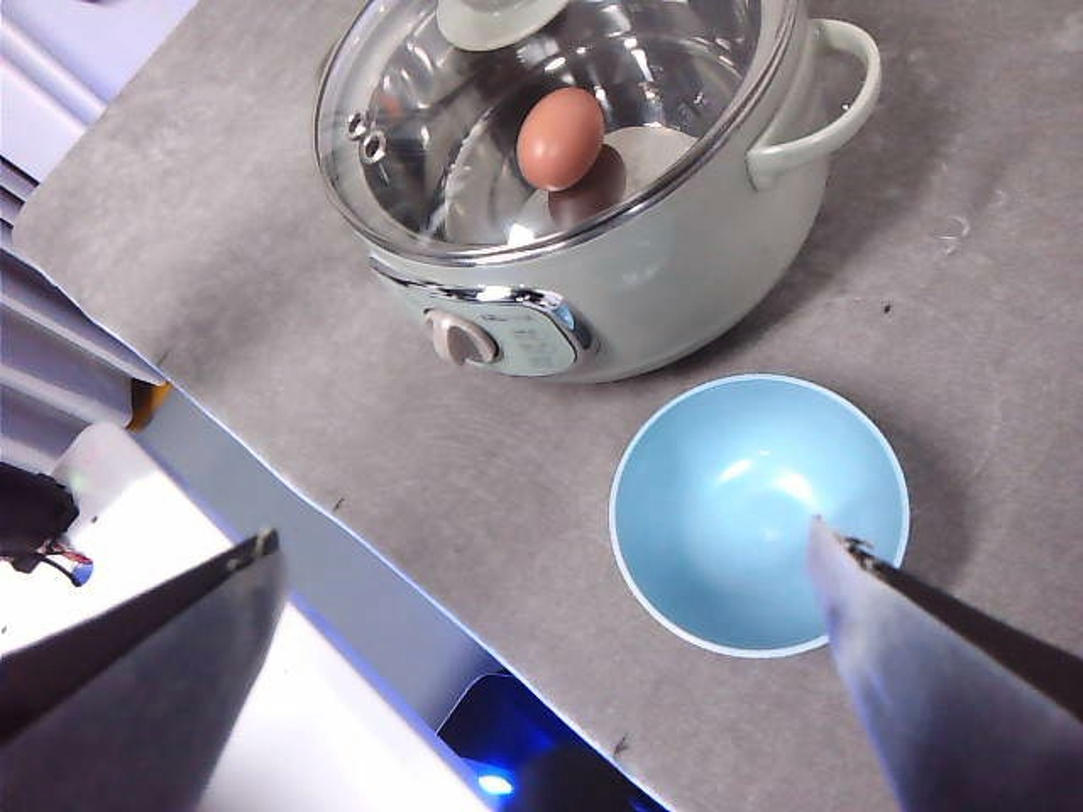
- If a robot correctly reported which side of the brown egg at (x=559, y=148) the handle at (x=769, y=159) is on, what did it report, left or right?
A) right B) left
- A
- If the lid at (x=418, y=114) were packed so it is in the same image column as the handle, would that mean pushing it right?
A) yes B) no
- A
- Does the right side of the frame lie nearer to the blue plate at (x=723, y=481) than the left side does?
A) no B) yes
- B
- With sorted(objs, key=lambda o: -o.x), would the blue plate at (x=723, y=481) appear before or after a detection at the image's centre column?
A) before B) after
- A
